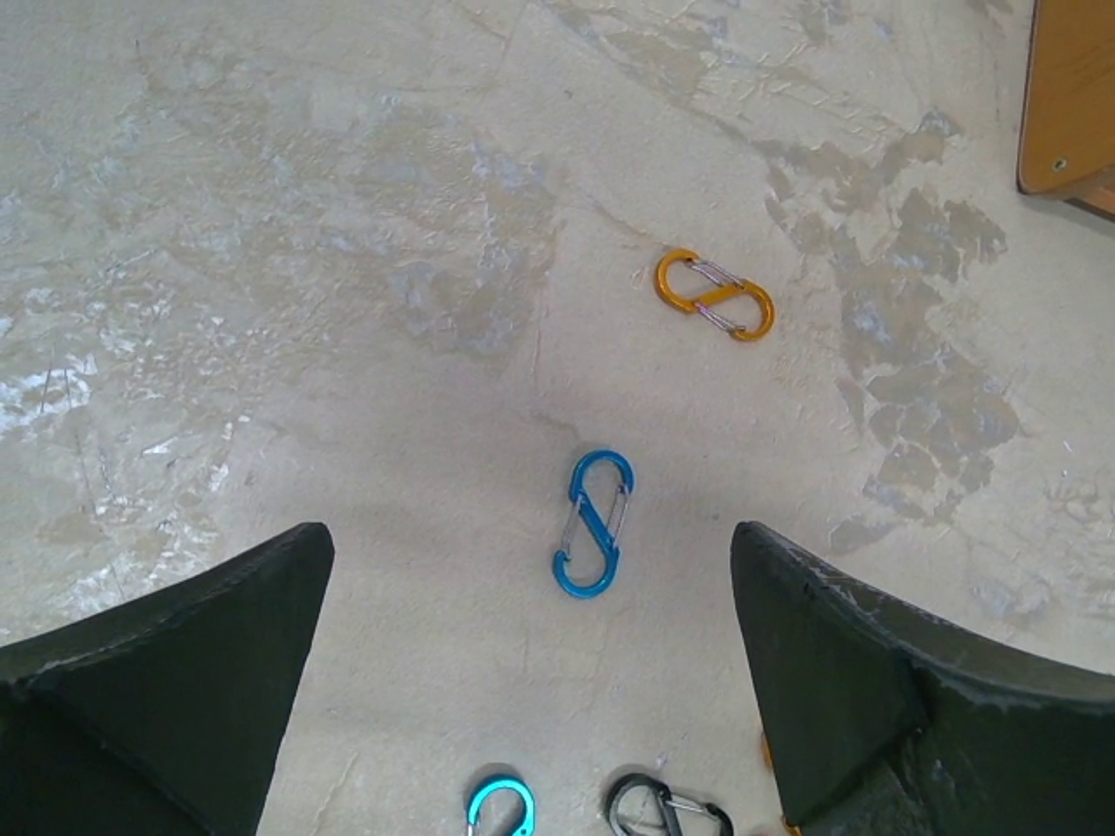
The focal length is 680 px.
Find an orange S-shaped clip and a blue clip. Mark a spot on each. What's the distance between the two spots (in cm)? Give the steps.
Orange S-shaped clip: pixel (729, 286), depth: about 25.9 cm
Blue clip: pixel (582, 505), depth: about 23.8 cm
Gap across the image: about 9.9 cm
Depth gap = 25.9 - 23.8 = 2.1 cm
Distance = sqrt(gap across the image^2 + depth gap^2) = sqrt(9.9^2 + 2.1^2) = 10.1 cm
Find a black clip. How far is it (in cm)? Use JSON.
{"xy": [671, 802], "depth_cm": 23.7}
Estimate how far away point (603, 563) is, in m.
0.242
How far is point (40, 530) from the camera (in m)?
0.194
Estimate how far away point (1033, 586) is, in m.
0.299
